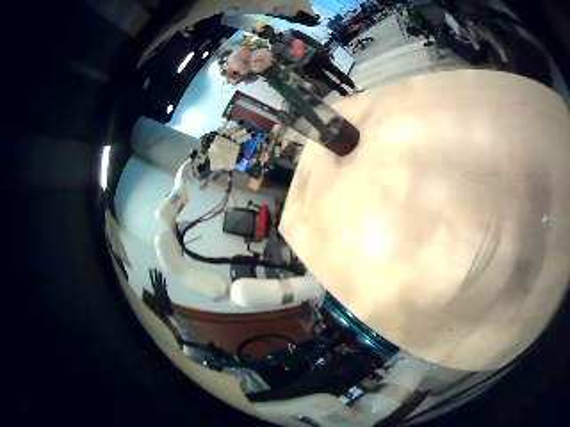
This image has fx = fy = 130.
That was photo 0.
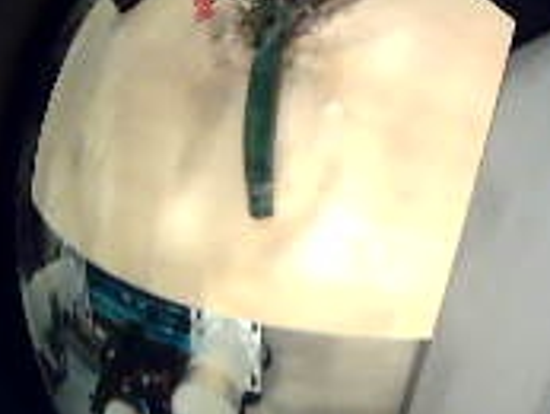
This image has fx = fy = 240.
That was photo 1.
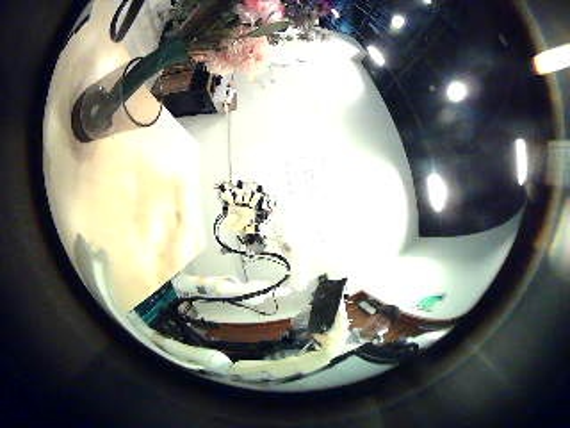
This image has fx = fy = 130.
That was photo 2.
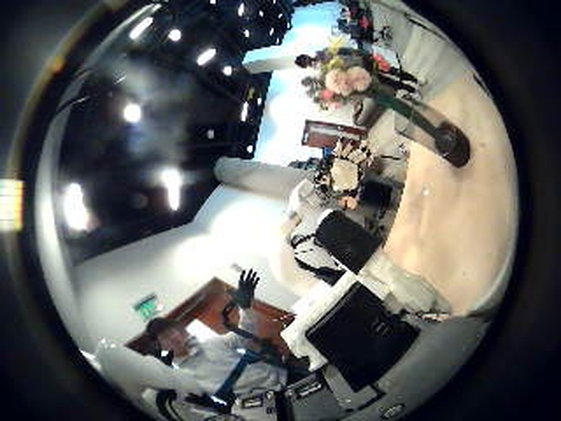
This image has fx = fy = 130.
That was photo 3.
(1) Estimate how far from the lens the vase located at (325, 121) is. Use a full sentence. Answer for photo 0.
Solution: In camera coordinates, the vase located at (325, 121) has a depth of 0.344m.
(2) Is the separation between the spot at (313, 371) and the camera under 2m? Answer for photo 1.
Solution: Yes.
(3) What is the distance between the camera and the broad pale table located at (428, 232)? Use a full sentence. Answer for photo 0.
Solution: The camera depth at the broad pale table located at (428, 232) is 0.230m.
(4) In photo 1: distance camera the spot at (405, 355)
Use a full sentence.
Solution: The spot at (405, 355) has a depth from the camera of 1.041m.
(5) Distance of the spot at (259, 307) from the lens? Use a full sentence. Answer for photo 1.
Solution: The z-distance from the camera to the spot at (259, 307) is 0.392m.
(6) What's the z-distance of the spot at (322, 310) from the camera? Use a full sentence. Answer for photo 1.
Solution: Seen from the camera, the spot at (322, 310) lies at a depth of 0.376m.
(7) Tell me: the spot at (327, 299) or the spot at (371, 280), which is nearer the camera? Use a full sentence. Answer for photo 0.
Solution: Weighing the spot at (327, 299) against the spot at (371, 280) for camera distance, the nearer is the spot at (371, 280).
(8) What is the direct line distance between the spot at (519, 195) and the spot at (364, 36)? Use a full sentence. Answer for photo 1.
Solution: The estimated distance from the spot at (364, 36) to the spot at (519, 195) is 0.813m.
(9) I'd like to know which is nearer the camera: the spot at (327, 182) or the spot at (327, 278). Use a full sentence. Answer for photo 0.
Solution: Of the spot at (327, 182) and the spot at (327, 278), nearest the camera position is the spot at (327, 278).
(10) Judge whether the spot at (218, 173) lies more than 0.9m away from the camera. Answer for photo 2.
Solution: Yes.
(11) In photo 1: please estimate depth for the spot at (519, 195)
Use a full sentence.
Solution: The distance between the lens and the spot at (519, 195) is 0.549m.
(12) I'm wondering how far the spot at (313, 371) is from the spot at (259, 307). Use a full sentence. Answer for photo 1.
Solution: The estimated distance from the spot at (313, 371) to the spot at (259, 307) is 1.015m.
